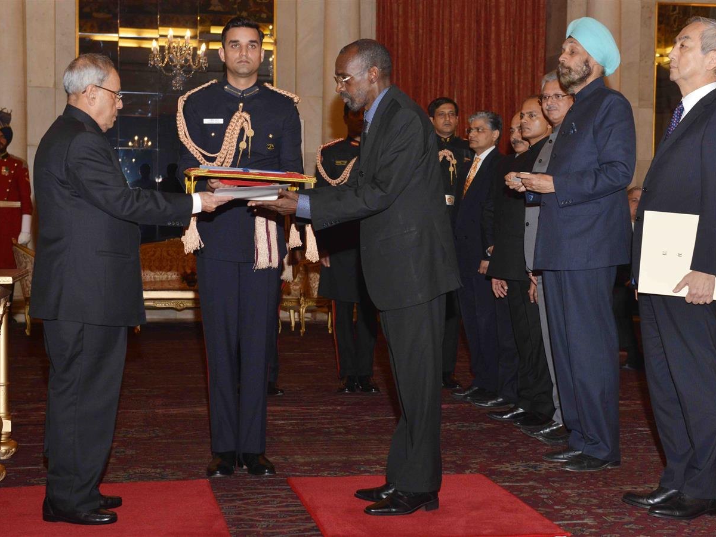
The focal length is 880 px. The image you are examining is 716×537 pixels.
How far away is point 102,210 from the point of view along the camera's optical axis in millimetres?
3022

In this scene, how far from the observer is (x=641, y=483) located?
3685 mm

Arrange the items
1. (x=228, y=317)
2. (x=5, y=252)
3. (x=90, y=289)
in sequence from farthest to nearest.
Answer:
(x=5, y=252) > (x=228, y=317) > (x=90, y=289)

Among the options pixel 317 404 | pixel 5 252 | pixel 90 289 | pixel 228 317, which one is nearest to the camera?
pixel 90 289

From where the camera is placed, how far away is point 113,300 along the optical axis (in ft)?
10.0

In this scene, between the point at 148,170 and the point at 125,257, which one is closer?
the point at 125,257

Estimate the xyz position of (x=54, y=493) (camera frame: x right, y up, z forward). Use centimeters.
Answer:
(-106, -78, 305)

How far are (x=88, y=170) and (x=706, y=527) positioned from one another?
8.15 feet

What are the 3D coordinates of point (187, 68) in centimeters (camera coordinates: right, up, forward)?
(-188, 220, 969)

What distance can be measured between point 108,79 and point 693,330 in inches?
90.2

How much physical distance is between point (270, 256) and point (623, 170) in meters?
1.52

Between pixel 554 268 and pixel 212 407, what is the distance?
62.8 inches

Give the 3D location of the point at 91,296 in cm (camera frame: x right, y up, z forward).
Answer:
(-91, -10, 301)

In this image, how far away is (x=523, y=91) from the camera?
10106 millimetres

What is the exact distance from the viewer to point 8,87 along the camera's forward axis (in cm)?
885

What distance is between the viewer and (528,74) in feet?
33.2

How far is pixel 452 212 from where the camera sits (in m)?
5.73

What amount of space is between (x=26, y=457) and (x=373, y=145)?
2.21 meters

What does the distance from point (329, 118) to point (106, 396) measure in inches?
262

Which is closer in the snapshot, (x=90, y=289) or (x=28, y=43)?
(x=90, y=289)

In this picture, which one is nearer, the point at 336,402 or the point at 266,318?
the point at 266,318

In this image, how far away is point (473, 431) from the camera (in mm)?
4625

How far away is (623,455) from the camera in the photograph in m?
4.14
